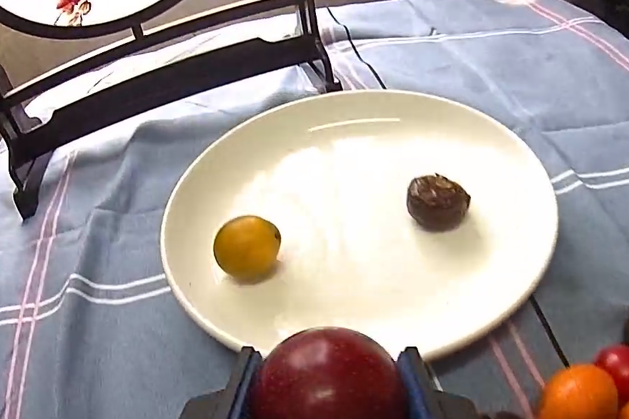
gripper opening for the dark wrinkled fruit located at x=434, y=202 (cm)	4
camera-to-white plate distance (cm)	34
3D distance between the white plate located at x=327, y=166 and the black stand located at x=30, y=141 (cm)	34
